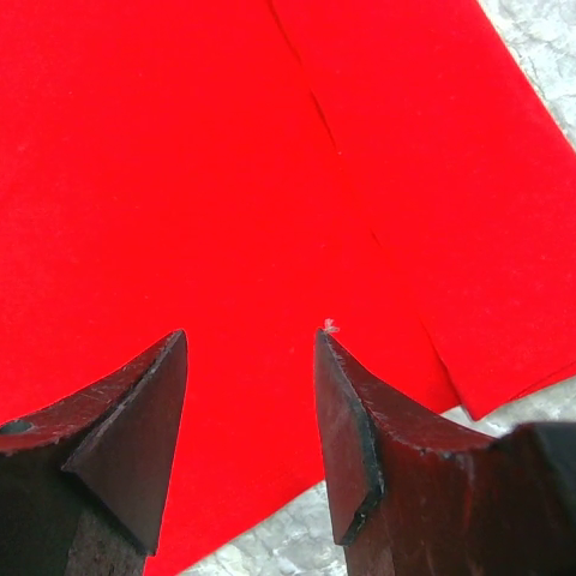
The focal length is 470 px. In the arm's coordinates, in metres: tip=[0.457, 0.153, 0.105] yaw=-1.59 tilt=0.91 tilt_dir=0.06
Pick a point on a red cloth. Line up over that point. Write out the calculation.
Red cloth: at (107, 174)
Where the gripper would land: (272, 327)
Offset right in the image ≈ -0.087 m
Offset up in the image ≈ 0.079 m
Image right, in the arm's axes = (cos(yaw), sin(yaw)) = (cos(-1.59), sin(-1.59)) = (-0.019, -1.000)
Image up, in the arm's axes = (-sin(yaw), cos(yaw)) = (1.000, -0.019)
Move = offset right × image right + offset up × image up = -0.087 × (-0.019, -1.000) + 0.079 × (1.000, -0.019) = (0.081, 0.085) m
Goal = tip + move = (0.457, 0.153) + (0.081, 0.085) = (0.538, 0.238) m
Length of the move = √(0.081² + 0.085²) = 0.117 m
Lined up before moving (within 0.02 m)? 0.117 ≥ 0.02, so no
